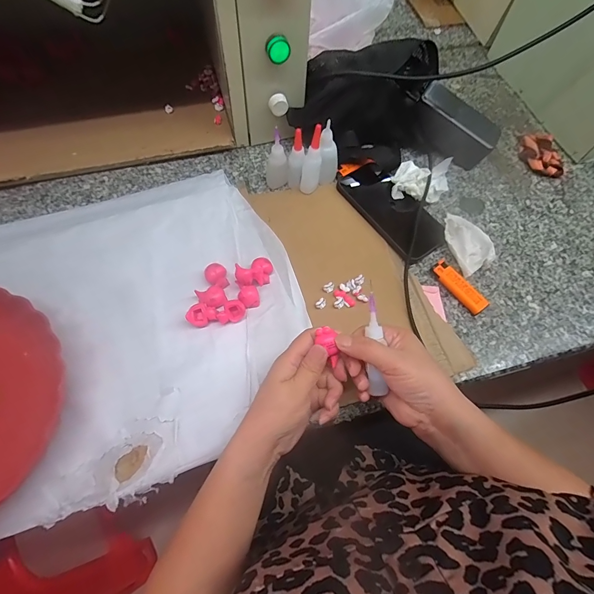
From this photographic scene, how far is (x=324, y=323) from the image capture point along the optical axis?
405mm

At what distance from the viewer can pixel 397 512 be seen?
0.245m

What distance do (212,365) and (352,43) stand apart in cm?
58.3

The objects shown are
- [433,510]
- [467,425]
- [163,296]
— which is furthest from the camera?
[163,296]

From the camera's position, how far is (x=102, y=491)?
32.9 centimetres

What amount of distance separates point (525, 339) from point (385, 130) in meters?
0.353

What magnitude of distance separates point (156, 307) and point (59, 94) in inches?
17.31

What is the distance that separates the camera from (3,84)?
525 mm

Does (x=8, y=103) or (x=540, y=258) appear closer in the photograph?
(x=540, y=258)

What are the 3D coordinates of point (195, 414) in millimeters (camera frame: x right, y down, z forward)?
(-104, 121, 352)

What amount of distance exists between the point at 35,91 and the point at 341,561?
73.8 cm

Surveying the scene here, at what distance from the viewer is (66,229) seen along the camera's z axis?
442mm

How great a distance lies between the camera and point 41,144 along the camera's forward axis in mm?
490

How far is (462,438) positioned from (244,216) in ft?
1.149

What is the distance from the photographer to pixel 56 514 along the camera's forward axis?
320mm

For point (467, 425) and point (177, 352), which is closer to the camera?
point (467, 425)

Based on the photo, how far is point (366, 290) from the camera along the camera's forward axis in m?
0.427

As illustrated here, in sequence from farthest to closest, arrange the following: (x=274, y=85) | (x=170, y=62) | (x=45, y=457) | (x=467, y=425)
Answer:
(x=170, y=62) > (x=274, y=85) > (x=45, y=457) > (x=467, y=425)

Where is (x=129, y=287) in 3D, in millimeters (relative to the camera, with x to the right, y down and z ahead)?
(-200, -12, 409)

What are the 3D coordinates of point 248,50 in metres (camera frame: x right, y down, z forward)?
(-0.058, -0.296, 0.412)

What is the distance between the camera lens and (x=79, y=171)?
48.3 cm

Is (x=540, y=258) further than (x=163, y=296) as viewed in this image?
Yes

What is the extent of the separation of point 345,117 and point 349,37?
7.30 inches
